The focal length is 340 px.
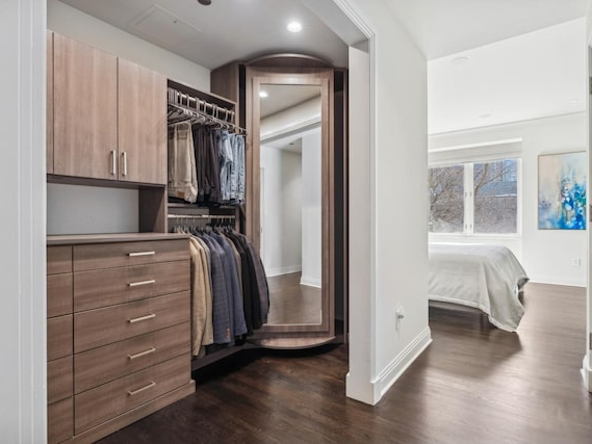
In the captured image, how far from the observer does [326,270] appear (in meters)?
2.76

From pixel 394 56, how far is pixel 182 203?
70.2 inches

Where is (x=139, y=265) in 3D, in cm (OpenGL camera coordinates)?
(-82, -23, -181)

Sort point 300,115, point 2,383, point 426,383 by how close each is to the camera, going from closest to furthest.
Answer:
point 2,383 < point 426,383 < point 300,115

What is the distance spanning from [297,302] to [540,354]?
1905 millimetres

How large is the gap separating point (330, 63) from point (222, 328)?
2199 mm

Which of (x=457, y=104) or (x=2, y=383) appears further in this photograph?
(x=457, y=104)

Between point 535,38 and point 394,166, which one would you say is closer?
point 394,166

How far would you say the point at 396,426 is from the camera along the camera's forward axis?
1667 millimetres

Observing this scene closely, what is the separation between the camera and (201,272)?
7.05 ft

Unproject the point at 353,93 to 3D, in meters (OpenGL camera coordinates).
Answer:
(0.34, 0.76, -1.98)

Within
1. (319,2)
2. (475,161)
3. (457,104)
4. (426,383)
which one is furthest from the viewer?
(475,161)

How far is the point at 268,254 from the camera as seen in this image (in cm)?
285

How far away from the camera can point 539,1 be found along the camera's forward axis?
2082mm

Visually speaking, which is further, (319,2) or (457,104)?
(457,104)

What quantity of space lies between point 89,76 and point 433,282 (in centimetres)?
346

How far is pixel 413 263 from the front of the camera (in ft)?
8.39

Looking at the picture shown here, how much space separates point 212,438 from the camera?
1618 mm

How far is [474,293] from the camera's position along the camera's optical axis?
10.9 ft

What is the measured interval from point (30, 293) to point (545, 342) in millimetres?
3447

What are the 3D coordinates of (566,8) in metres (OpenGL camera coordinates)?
(1.76, 1.38, -2.16)

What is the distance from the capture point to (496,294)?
3203mm

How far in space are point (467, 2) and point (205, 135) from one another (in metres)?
1.91
